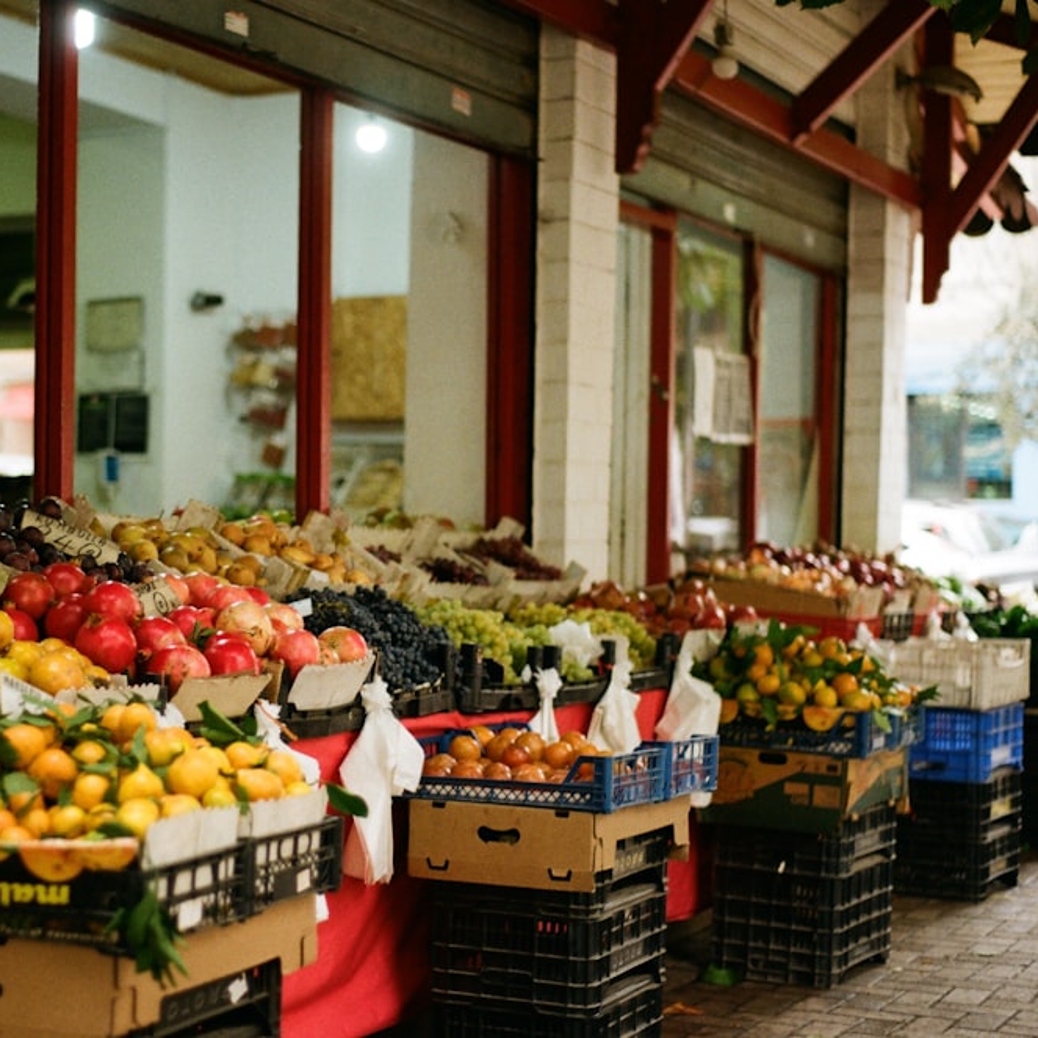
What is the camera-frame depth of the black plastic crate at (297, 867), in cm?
333.6
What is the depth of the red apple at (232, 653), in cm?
436.7
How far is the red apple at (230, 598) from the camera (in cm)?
491.4
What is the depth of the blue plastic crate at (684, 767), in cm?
484.8
